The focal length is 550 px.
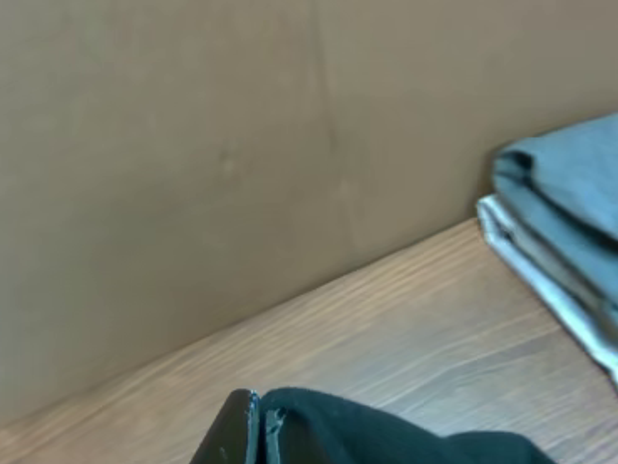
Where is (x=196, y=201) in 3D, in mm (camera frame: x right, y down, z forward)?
(-98, -26, 466)

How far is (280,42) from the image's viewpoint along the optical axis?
1.286ft

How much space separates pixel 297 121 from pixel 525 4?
0.221 m

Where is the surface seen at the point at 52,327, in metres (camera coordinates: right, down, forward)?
(-0.247, 0.092, 0.504)

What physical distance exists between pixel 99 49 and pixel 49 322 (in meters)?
0.285

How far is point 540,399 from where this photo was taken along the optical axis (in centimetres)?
53.6

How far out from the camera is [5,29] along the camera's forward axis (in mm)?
293

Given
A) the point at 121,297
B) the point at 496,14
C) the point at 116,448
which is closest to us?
the point at 496,14

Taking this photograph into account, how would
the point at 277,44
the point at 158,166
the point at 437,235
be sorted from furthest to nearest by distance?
the point at 437,235
the point at 158,166
the point at 277,44

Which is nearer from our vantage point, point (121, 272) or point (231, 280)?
point (121, 272)

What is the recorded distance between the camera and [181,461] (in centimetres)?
54.7

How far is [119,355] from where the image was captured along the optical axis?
23.21 inches

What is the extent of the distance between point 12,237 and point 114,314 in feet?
0.503

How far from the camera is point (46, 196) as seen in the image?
389 millimetres

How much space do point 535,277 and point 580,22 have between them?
0.256 m

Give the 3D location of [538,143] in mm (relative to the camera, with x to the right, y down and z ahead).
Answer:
(229, -89, 565)

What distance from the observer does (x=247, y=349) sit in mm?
615

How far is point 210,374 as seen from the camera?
60.2 cm

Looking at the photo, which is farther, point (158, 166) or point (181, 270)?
point (181, 270)

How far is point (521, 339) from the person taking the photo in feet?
1.892

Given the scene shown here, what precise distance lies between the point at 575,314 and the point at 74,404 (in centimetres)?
54.6

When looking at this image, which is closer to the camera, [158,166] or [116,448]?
[158,166]

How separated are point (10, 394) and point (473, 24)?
58.2cm
